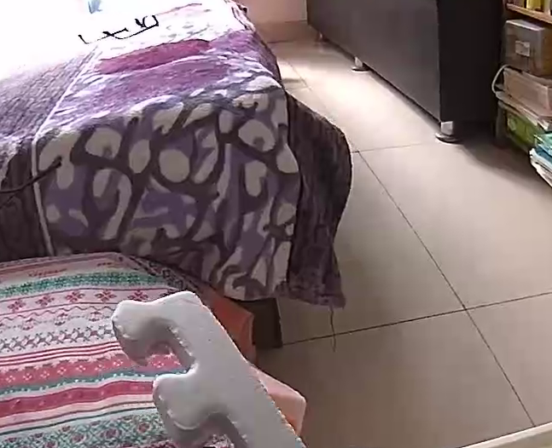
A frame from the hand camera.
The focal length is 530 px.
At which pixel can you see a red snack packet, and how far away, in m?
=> Red snack packet not visible
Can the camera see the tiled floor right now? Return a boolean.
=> True
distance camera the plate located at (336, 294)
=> Not found
